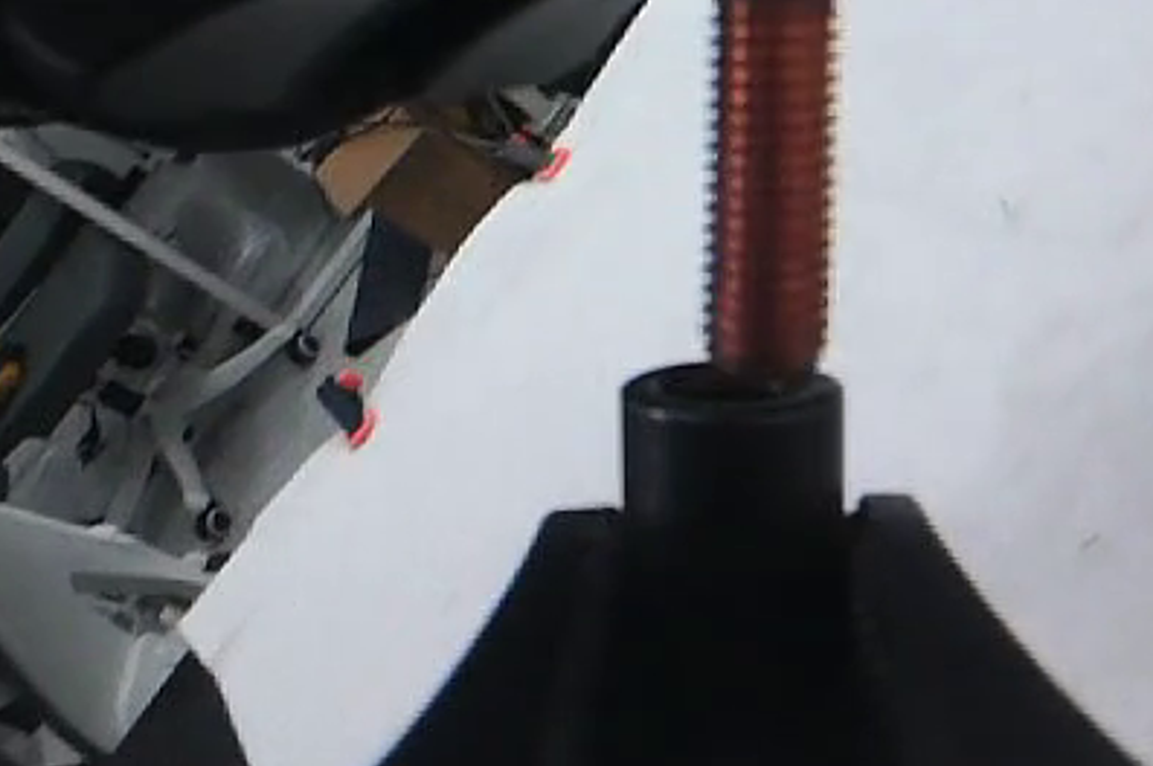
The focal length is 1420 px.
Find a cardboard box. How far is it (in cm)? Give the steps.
Location: (405, 172)
Endpoints: (398, 225), (436, 131)
Apparent size = √((436 − 398)² + (225 − 131)²) = 101 px
True size ≈ 16.8 cm
Distance = focal length × true size / apparent size = 1420 × 16.8 / 101 = 236.2 cm
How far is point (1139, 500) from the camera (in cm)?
34.1
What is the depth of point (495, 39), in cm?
12.8
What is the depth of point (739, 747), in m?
0.11
